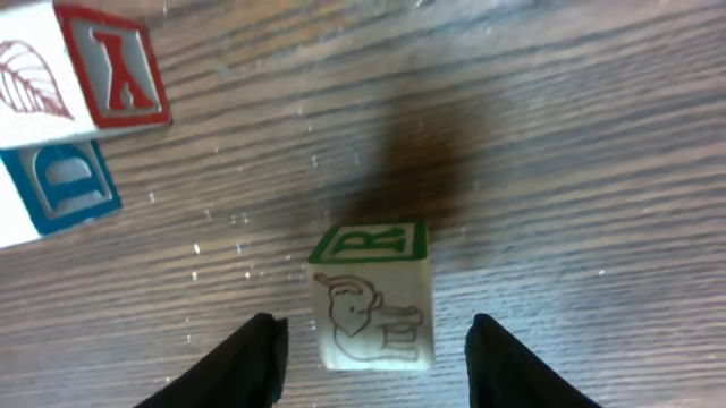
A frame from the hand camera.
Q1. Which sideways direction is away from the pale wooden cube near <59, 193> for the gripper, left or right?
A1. right

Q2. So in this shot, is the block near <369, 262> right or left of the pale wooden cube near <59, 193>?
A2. right

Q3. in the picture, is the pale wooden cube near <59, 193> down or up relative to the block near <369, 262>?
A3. up

